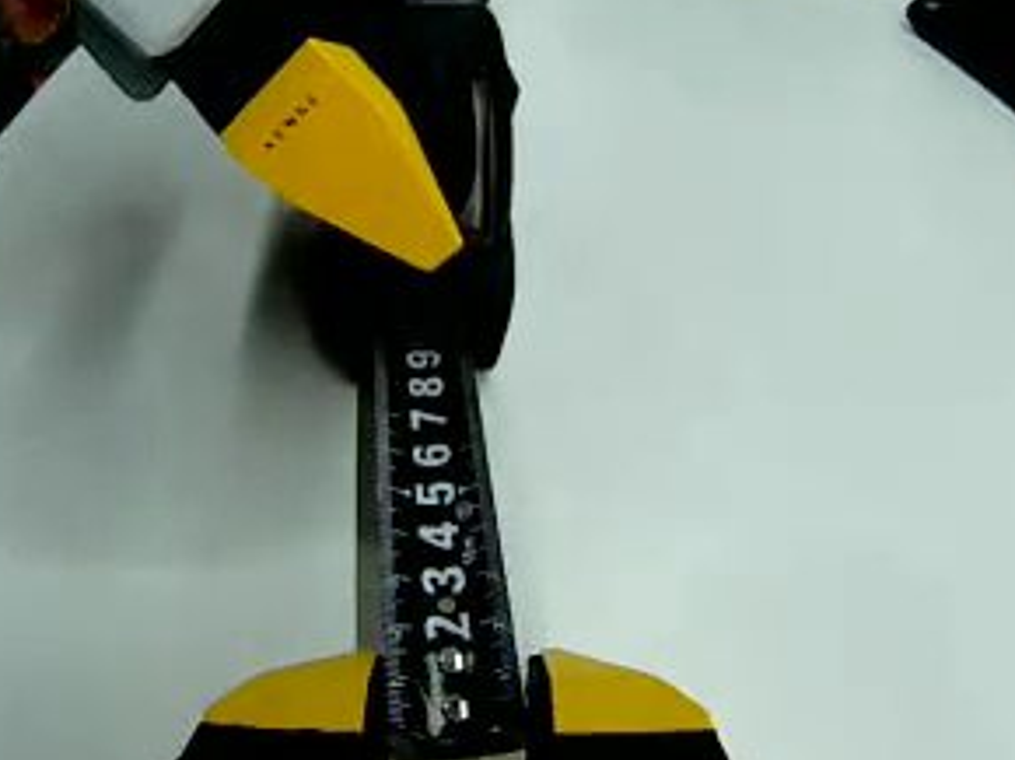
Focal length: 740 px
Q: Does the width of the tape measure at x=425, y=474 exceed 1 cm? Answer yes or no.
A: yes
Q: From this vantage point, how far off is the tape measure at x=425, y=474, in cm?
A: 14.0 cm
